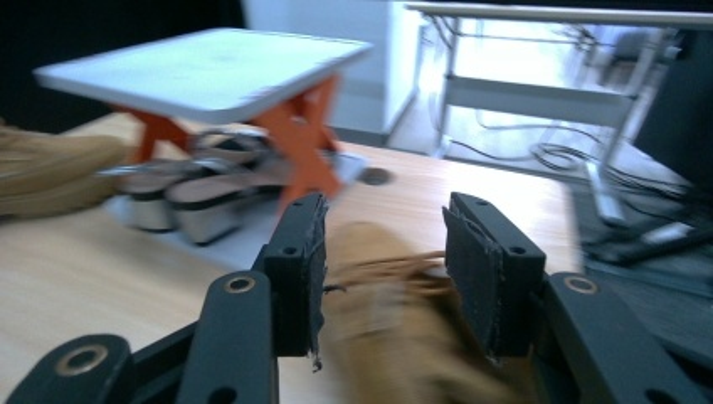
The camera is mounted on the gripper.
Looking through the camera, the spot at [705, 175] is about 1325 mm away.
By my estimate, the spot at [532, 197] is 474 mm from the camera.
Looking at the spot at [88, 186] and the spot at [130, 258], the one further back is the spot at [88, 186].
Measured from the camera, the spot at [246, 310] is 61 mm away.
The spot at [427, 223] lies at roughly 431 mm from the camera.
